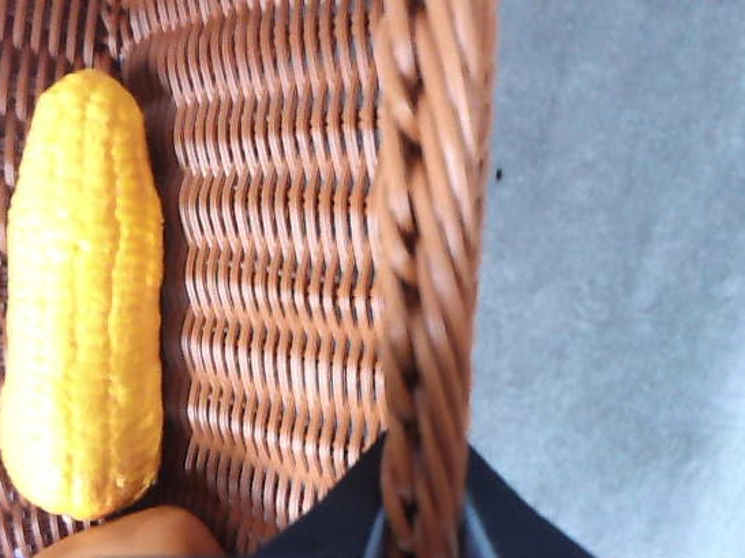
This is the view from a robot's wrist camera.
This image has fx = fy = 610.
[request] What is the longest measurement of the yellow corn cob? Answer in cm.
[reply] 14.2
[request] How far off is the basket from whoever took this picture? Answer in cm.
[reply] 18.6
